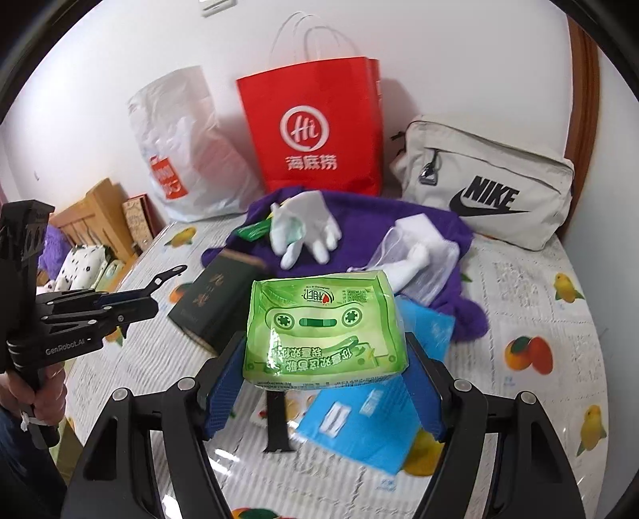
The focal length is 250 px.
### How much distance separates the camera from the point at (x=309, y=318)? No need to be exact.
The range from the camera to the point at (x=309, y=318) is 11 centimeters.

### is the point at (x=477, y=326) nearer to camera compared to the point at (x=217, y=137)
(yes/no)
yes

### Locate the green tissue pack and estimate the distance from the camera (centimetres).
(x=324, y=331), 11 centimeters

